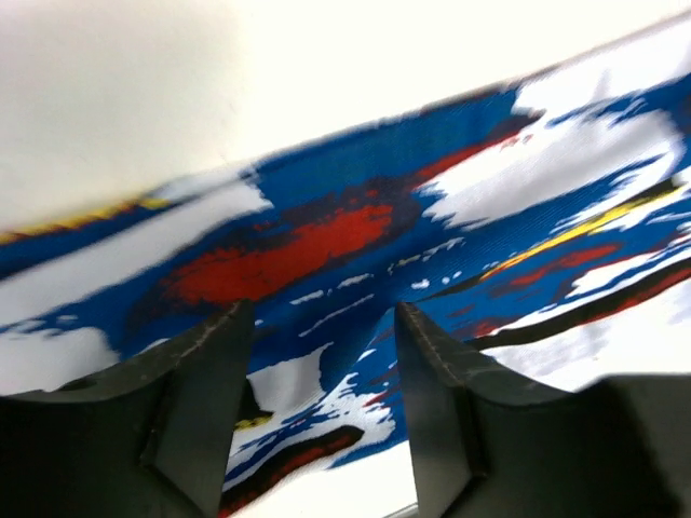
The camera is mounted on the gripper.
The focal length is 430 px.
Can you estimate how far the point at column 271, row 78 is from the point at column 580, row 376? Report lengths in inches.
=> 10.0 in
The point at column 29, row 349 — depth? Report lengths in inches.
=> 5.9 in
In the actual world, the point at column 29, row 349 is how far from the point at column 332, row 410? Report lengths in inches.
=> 5.1 in
Estimate the distance from the camera to the point at column 271, row 78. Report lengths in inches.
=> 5.1 in
How much depth separates the point at column 567, row 63 from the point at column 332, row 410? Report lengths in inches.
=> 2.2 in
I'd like to know which is nearer the camera: the point at column 580, row 376 or the point at column 488, row 370.
=> the point at column 488, row 370
I'd like the distance from the camera to the point at column 321, row 362. Report lengths in inches.
=> 7.2 in
